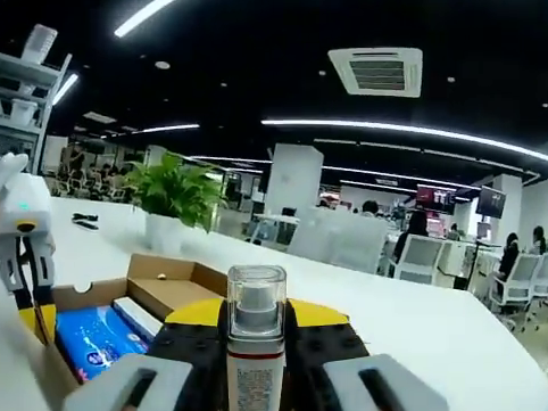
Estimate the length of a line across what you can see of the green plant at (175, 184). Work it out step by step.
Actual span ≈ 18.2 cm
Edges: (164, 216), (182, 166)
Span in pixels = √((182 - 164)² + (216 - 166)²) = 53 px
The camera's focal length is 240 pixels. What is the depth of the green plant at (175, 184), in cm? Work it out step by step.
Distance = focal length · actual span / span in pixels = 240 · 18.2 / 53 = 82.4 cm
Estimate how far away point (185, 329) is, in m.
0.075
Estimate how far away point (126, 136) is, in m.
4.867
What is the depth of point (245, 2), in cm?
170.0
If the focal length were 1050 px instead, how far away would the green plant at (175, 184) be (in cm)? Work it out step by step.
Distance = focal length · actual span / span in pixels = 1050 · 18.2 / 53 = 360.6 cm
